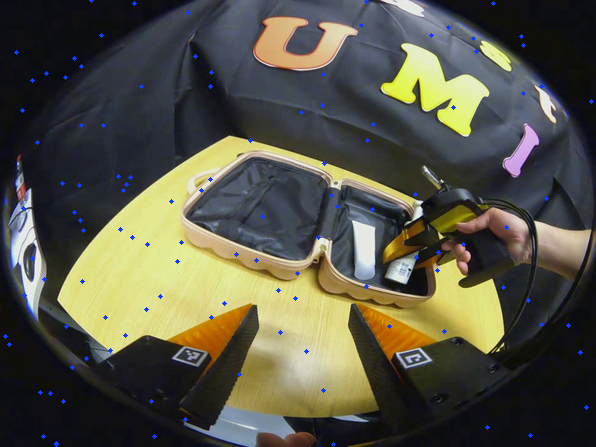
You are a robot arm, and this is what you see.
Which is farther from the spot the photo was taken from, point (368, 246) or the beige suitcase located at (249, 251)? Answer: Point (368, 246)
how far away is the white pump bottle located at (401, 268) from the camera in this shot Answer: 29.7 centimetres
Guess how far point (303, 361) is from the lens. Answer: 20.1 centimetres
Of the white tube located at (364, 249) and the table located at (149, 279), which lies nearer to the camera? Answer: The table
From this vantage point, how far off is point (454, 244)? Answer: 22.5 centimetres
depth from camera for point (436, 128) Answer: 45.4 centimetres
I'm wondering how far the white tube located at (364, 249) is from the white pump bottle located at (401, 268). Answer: 8.4 centimetres
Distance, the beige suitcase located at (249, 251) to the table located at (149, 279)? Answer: 16.3 centimetres
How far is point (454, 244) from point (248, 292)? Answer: 31.8 centimetres
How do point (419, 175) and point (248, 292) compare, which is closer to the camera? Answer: Point (248, 292)
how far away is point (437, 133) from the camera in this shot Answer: 46.4 centimetres
